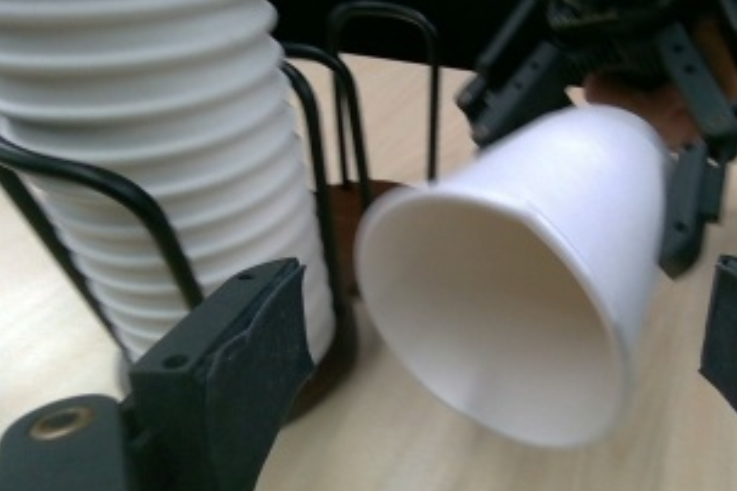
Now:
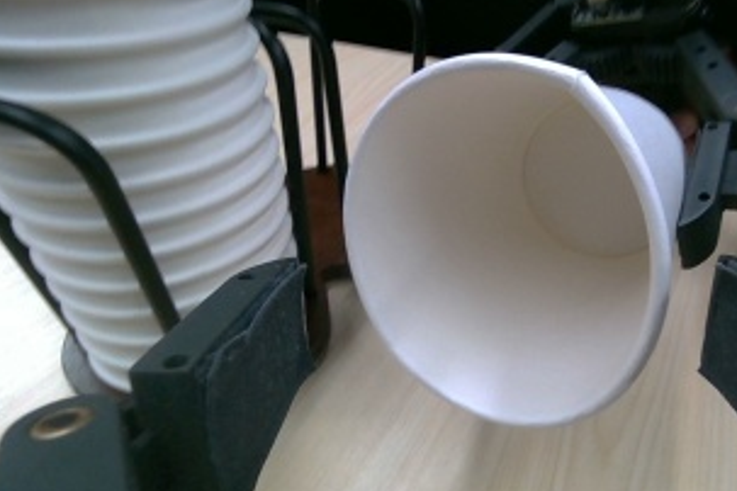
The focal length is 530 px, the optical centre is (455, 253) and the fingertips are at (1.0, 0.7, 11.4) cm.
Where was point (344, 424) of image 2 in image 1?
[374, 432]
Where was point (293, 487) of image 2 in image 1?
out of view
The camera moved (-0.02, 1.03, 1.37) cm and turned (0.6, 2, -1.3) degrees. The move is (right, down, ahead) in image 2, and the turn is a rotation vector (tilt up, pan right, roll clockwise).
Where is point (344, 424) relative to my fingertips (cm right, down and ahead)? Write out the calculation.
Match in image 1: (374, 432)
Lens distortion: small, but the shift is too small to rely on once the turn is undone
Depth by eye ≈ 20.7 cm
Right of the camera = (x − centre x) × depth ÷ focal length = (344 − 455) × 20.7 ÷ 530 = -4.3 cm
Down from the camera = (y − centre y) × depth ÷ focal length = (424 − 253) × 20.7 ÷ 530 = 6.7 cm
Offset = (right, down, depth) − fingertips = (-4.3, 6.7, 20.7) − (1.0, 0.7, 11.4) = (-5.3, 6.0, 9.3) cm
Would the fingertips close on that exact spot? no
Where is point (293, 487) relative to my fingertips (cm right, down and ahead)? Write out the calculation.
Match in image 1: out of view, so can't triangulate
Depth by eye ≈ 18.5 cm
Right of the camera = (x − centre x) × depth ÷ focal length = (293 − 455) × 18.5 ÷ 530 = -5.7 cm
Down from the camera = (y − centre y) × depth ÷ focal length = (487 − 253) × 18.5 ÷ 530 = 8.2 cm
Offset = (right, down, depth) − fingertips = (-5.7, 8.2, 18.5) − (1.0, 0.7, 11.4) = (-6.7, 7.5, 7.1) cm
Would the fingertips close on that exact spot? no
